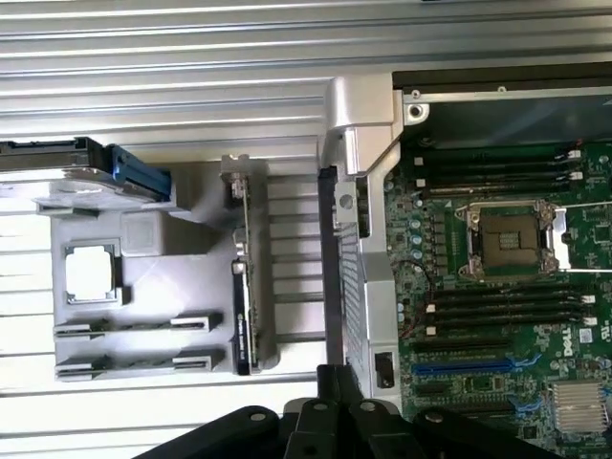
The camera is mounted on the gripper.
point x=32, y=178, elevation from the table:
15.1 cm
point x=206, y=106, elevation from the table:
0.0 cm
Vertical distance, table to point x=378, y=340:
16.9 cm
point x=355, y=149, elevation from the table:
16.4 cm
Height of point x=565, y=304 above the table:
1.8 cm
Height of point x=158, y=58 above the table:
0.0 cm
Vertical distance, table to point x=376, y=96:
17.0 cm
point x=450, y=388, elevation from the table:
1.5 cm
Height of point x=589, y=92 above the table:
16.3 cm
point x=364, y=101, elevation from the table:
16.9 cm
